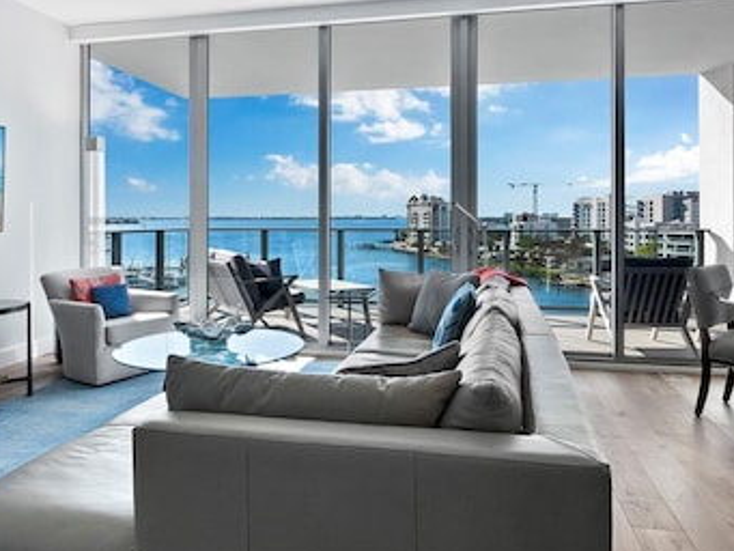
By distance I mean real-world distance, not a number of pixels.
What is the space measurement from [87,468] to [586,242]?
3.95 metres

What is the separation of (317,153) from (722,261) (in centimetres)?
309

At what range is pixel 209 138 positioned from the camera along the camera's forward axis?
5235 mm

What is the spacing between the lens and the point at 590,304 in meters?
4.96

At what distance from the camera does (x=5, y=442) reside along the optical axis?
3.21m

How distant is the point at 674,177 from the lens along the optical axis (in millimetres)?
4636

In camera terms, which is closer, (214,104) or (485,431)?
(485,431)

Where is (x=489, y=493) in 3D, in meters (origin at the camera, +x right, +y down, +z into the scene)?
(0.23, 0.40, 1.28)

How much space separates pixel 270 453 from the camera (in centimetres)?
137

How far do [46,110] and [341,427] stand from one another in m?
4.63

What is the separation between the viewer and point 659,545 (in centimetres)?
236

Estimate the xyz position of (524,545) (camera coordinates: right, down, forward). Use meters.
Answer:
(0.29, 0.49, 1.28)

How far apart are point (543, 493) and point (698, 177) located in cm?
411

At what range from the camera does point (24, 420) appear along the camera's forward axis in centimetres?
352

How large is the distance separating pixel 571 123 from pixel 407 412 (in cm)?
383

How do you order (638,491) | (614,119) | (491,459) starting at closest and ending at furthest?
1. (491,459)
2. (638,491)
3. (614,119)

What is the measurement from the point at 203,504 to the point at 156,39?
4.79 meters

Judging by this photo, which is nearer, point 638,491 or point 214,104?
point 638,491

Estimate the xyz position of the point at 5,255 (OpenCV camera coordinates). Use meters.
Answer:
(-2.63, -0.16, 4.68)

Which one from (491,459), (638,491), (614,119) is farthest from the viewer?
(614,119)

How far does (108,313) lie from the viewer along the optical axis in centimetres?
458

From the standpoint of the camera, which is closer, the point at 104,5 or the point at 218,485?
the point at 218,485

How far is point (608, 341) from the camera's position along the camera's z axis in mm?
4890
